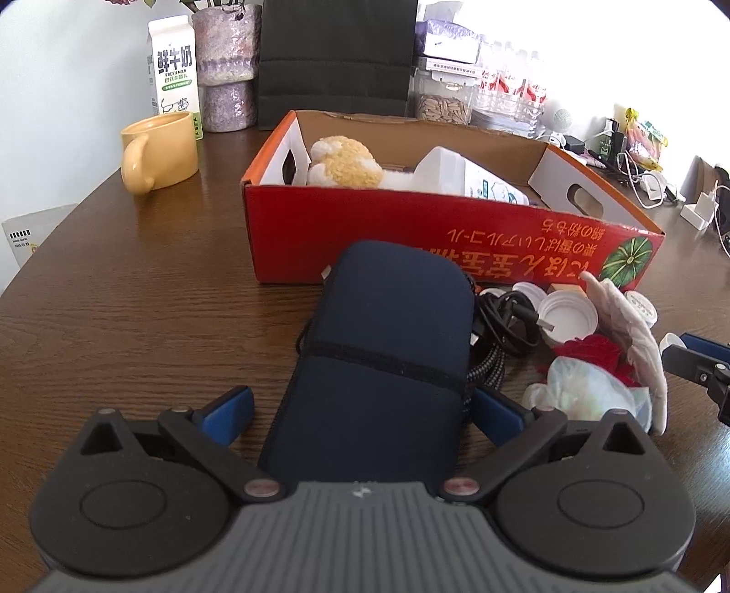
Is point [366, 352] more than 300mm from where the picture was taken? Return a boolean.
false
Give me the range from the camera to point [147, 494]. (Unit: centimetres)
4.8cm
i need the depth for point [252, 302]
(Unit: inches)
8.2in
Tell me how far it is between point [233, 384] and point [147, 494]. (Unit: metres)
0.117m
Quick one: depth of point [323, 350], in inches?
5.2in
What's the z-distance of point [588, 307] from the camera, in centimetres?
18.6cm
